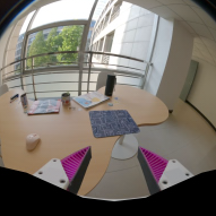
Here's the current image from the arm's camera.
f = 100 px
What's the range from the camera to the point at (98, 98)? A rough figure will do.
Estimated at 88 centimetres.
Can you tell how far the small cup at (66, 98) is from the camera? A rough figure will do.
Depth: 69 centimetres.
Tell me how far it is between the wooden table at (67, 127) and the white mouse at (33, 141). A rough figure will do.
Around 24 centimetres.
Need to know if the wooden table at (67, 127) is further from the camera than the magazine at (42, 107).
no
